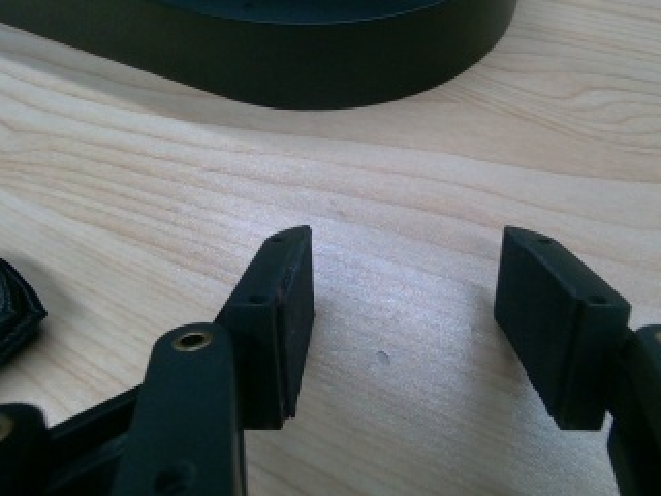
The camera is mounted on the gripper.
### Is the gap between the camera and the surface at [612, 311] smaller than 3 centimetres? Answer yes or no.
no

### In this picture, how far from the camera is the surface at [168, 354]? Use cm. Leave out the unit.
6.3

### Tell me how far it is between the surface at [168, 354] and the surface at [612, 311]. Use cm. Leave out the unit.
6.3

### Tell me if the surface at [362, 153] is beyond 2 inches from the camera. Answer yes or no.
yes

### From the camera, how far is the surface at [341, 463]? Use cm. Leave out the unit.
9.3

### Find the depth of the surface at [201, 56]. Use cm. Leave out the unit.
13.8

